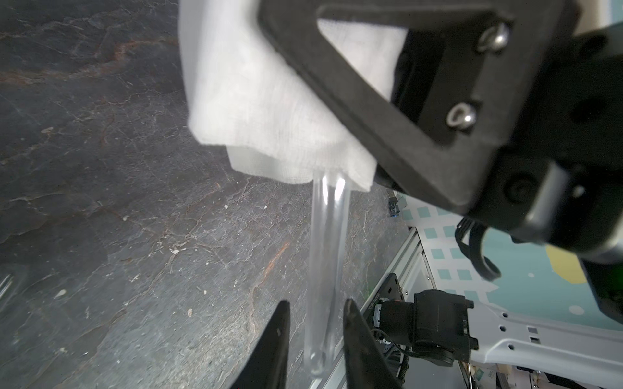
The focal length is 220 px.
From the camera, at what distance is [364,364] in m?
0.06

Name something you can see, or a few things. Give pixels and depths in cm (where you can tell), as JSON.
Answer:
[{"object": "test tube", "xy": [326, 256]}, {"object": "white cloth", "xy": [269, 100], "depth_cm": 6.4}]

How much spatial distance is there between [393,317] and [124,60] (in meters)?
0.47

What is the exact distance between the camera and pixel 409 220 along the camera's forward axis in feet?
2.07

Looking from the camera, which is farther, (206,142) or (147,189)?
(147,189)

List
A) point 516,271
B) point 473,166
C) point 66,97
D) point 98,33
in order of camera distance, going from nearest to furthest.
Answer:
point 473,166
point 66,97
point 98,33
point 516,271

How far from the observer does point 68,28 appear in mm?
185

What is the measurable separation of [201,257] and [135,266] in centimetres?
5.2

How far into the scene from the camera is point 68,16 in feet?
0.61

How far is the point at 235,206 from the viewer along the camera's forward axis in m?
0.26

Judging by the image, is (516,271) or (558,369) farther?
(516,271)

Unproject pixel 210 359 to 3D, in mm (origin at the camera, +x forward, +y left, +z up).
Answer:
(205, 98, -151)

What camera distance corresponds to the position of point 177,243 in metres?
0.21

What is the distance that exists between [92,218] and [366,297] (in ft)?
1.27

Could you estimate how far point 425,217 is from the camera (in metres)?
0.62

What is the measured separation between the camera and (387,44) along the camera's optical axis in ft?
0.22

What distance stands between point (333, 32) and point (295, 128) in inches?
1.07

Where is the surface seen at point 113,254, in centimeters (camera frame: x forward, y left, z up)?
(17.4, 16.1, -4.9)
